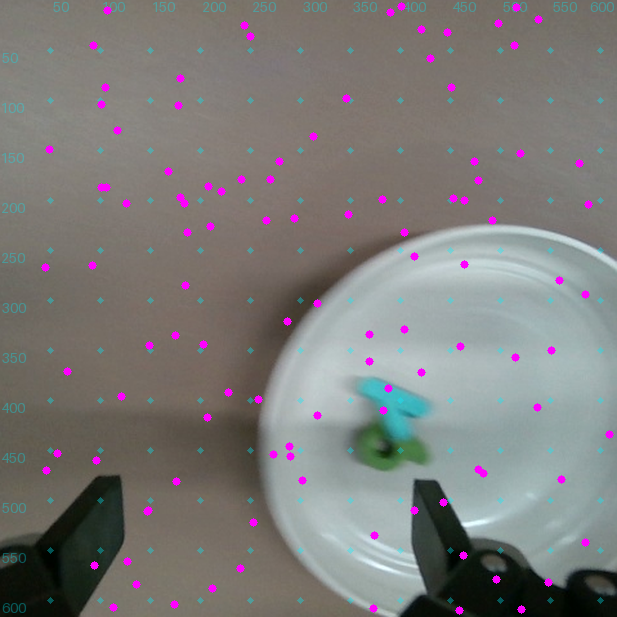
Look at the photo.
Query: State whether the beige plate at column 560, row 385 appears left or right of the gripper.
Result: right
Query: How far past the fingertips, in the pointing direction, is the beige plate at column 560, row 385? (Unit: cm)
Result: 8.2
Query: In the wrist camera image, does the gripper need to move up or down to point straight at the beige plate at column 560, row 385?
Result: up
